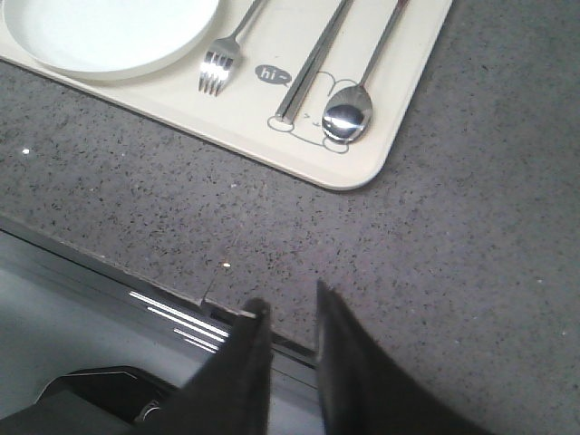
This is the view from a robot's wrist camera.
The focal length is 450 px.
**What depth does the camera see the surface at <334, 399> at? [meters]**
0.09 meters

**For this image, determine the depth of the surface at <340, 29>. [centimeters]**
40 centimeters

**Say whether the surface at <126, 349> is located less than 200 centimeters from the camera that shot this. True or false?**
true

